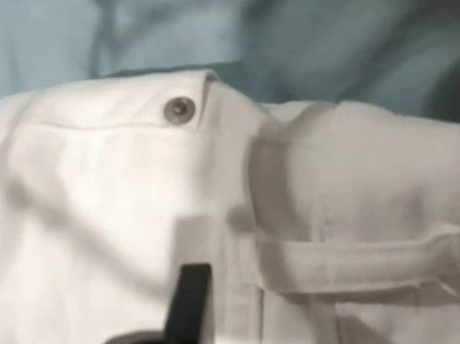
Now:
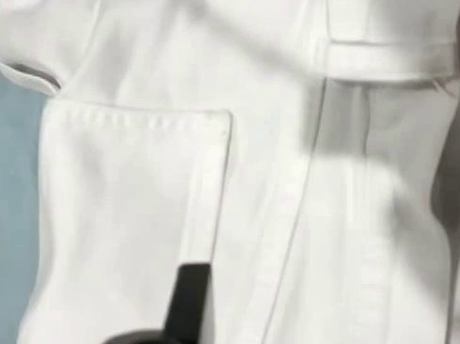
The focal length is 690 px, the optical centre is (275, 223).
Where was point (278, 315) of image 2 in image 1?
out of view
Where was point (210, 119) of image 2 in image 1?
out of view
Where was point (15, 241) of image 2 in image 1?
out of view
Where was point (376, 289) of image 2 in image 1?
out of view
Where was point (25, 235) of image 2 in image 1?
out of view
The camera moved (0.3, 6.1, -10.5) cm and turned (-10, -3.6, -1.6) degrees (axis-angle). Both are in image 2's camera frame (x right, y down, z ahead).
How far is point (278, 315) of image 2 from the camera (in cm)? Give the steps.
Match in image 1: out of view, so can't triangulate
Depth ~ 28.4 cm
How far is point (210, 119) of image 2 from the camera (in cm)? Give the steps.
Match in image 1: out of view, so can't triangulate
Depth ~ 28.8 cm
